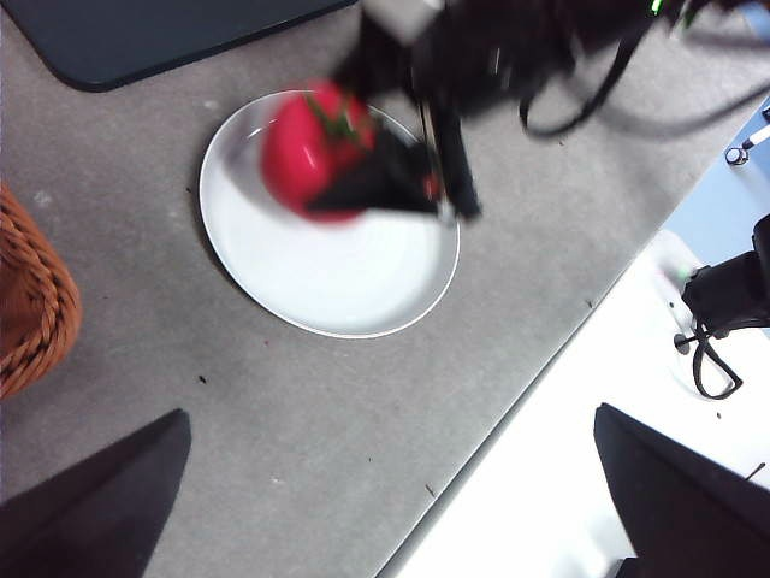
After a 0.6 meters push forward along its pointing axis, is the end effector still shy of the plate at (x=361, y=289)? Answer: Nope.
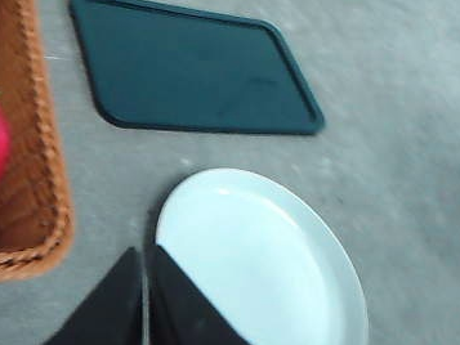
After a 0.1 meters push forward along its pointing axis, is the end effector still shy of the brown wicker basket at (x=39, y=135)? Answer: Yep.
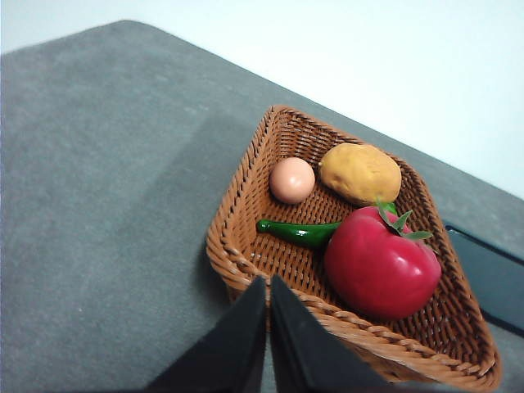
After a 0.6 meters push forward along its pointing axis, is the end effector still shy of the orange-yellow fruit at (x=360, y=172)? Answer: Nope.
